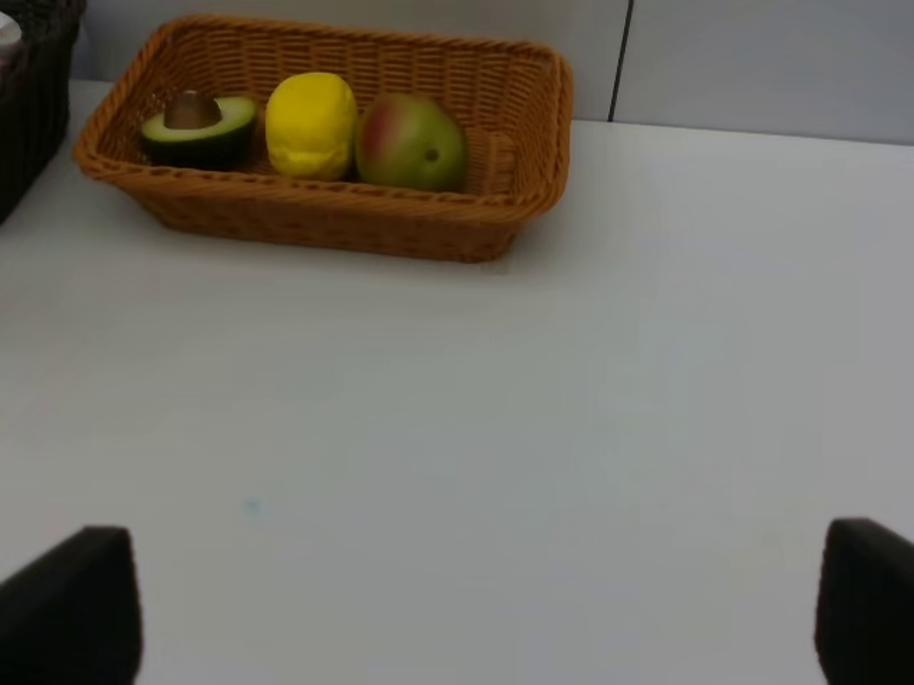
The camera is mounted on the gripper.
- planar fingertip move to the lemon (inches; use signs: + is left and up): [+3.4, +0.3]
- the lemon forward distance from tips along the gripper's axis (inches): 16.9
